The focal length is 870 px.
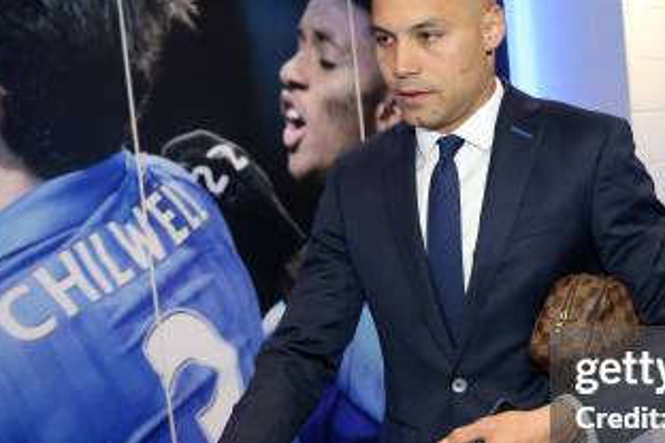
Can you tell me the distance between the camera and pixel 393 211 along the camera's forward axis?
4.39 ft

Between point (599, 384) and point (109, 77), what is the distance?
2.27 meters

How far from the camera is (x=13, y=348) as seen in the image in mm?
2761

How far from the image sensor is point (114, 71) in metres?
3.01

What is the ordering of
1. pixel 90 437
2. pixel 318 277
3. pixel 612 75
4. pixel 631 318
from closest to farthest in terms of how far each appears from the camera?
pixel 631 318, pixel 318 277, pixel 90 437, pixel 612 75

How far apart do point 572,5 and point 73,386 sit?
2858 millimetres

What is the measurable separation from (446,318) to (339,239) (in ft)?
0.85

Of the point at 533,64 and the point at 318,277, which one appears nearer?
the point at 318,277

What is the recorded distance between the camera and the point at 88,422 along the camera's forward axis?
2.90 m

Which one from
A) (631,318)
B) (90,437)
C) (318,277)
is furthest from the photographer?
(90,437)

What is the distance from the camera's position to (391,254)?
4.35 feet

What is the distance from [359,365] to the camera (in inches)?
141

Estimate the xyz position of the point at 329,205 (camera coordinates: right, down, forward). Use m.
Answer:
(0.00, -0.03, 1.45)

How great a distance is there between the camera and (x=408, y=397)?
1.32m

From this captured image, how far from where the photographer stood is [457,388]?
4.08 feet

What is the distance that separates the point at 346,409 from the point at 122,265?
111 centimetres

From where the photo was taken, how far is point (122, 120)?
303 cm

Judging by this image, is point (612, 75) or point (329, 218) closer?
point (329, 218)

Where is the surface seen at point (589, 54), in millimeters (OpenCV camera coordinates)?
(1253, -818, 4153)

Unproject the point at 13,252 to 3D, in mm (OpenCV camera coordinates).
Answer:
(-970, 97, 2801)

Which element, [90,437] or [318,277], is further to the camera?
[90,437]

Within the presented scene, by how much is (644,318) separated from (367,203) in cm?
46

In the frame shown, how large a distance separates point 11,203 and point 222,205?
0.74m
